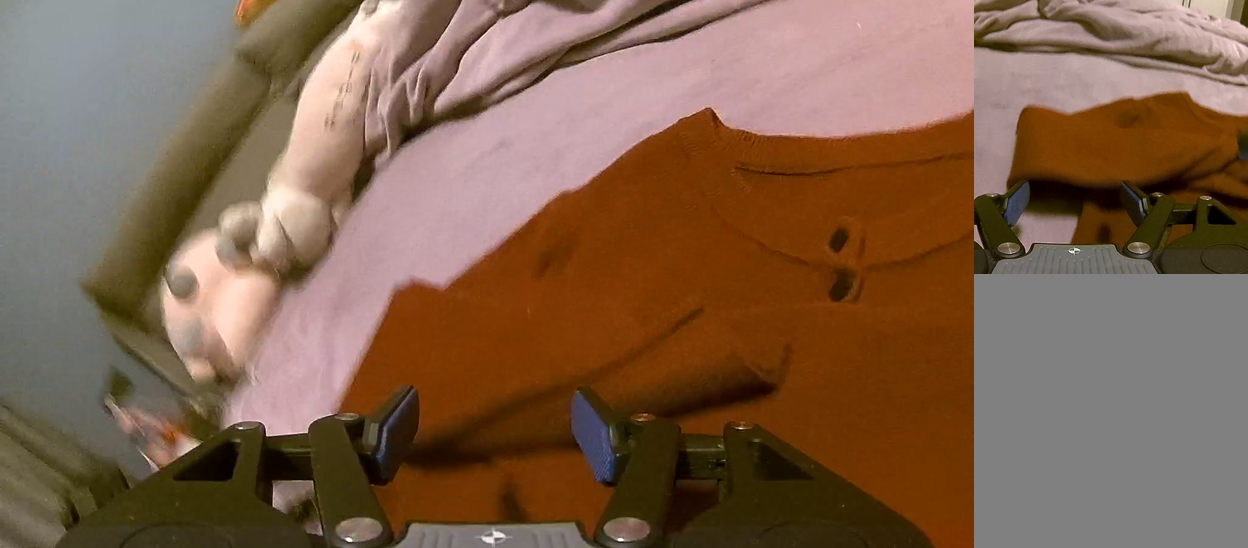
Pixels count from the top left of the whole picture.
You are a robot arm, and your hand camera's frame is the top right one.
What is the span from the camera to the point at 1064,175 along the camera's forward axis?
16.2cm

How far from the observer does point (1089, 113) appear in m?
0.311

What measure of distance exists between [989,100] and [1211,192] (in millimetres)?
338

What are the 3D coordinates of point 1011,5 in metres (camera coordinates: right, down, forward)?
(-0.278, -0.392, 0.508)

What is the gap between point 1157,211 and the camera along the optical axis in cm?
8.8

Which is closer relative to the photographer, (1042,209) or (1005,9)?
(1042,209)

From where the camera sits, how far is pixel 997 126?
0.863 ft

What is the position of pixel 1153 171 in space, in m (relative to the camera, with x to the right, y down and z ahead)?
(0.037, 0.030, 0.187)

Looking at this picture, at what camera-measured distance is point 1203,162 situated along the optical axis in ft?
0.713

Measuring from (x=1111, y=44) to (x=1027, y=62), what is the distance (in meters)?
0.217

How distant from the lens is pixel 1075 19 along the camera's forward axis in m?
0.530

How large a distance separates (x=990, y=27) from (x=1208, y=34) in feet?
2.050

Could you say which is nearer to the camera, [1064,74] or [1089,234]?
[1089,234]

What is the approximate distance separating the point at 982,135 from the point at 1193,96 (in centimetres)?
40.2

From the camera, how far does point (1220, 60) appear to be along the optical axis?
535 millimetres

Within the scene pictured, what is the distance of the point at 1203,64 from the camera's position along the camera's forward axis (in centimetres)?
54.4

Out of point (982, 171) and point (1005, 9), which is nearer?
point (982, 171)
